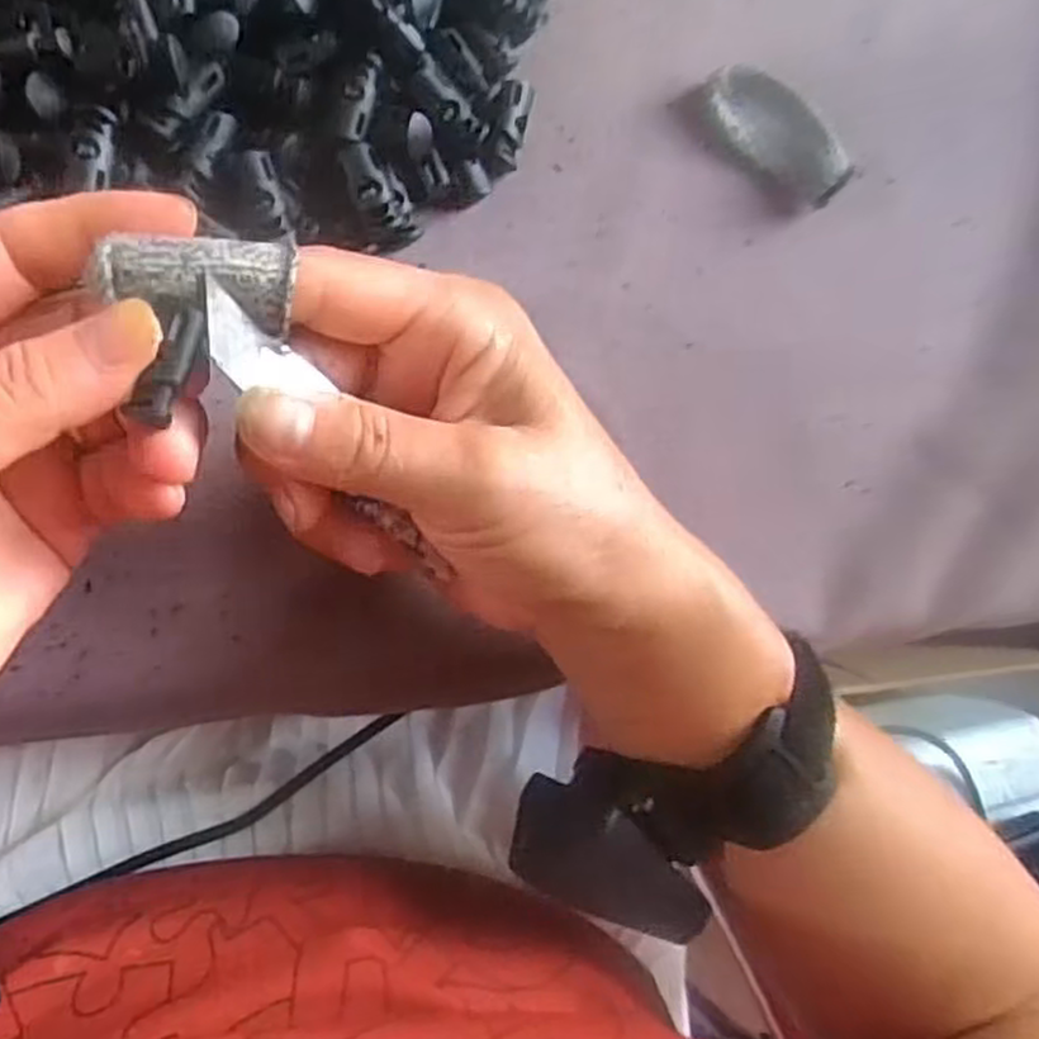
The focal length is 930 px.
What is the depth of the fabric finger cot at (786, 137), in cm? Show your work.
Opposite edges: (712, 74), (838, 193)
Real size ≈ 5.8 cm
Size in pixels = √((838 − 712)² + (193 − 74)²) = 173 px
Distance from the camera = focal length × real size ÷ size in pixels = 930 × 5.8 ÷ 173 = 31.2 cm
